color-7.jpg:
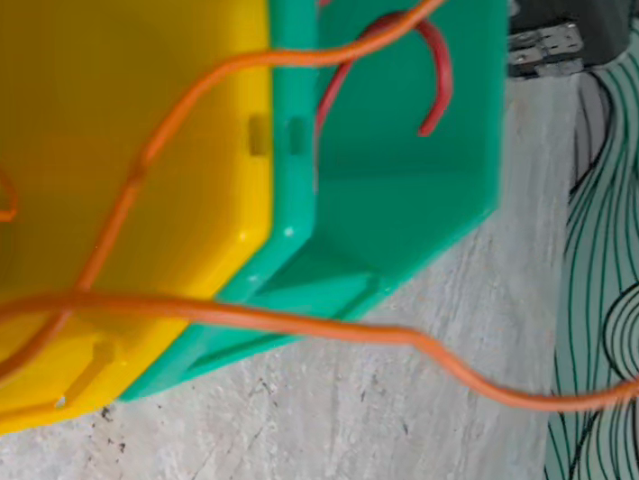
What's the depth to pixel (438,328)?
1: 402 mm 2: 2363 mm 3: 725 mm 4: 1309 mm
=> 1
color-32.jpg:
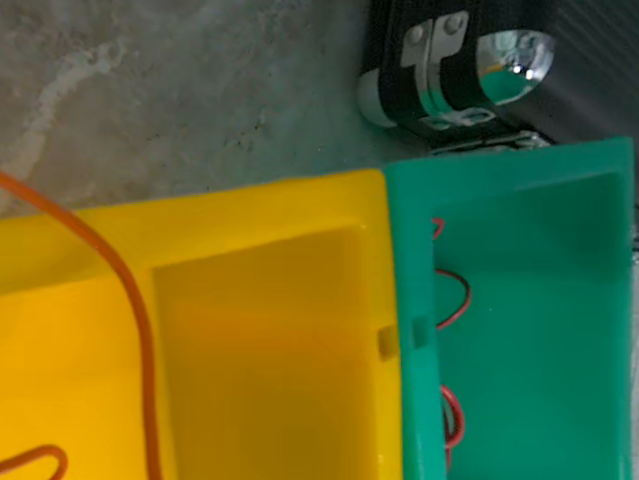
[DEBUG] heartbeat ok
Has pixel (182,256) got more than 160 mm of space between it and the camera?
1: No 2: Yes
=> 1
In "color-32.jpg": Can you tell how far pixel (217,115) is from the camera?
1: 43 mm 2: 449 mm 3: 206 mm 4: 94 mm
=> 3
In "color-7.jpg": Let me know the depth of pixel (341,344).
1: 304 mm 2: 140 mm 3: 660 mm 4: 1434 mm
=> 1
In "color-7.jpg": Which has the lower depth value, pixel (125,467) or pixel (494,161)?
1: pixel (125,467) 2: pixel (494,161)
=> 1
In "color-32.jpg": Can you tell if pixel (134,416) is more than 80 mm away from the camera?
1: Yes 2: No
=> 1
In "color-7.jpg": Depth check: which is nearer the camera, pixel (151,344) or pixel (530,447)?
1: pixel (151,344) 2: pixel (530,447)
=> 1
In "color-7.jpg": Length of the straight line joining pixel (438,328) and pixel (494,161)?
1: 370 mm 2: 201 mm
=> 2
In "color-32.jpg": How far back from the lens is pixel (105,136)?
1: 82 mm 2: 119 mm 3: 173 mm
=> 3
